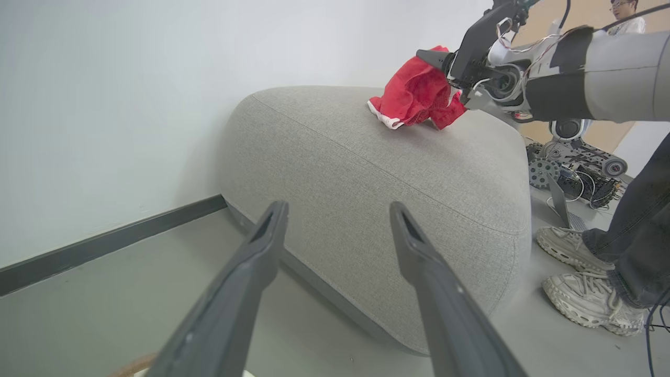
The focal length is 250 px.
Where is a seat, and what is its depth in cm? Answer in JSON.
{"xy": [366, 173], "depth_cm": 36.0}
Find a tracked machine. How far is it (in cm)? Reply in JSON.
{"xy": [576, 167], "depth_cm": 126.9}
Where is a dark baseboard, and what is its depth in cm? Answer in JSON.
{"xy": [105, 243], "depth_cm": 45.8}
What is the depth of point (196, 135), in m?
0.500
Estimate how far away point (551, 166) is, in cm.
124.9
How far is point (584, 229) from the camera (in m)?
1.032
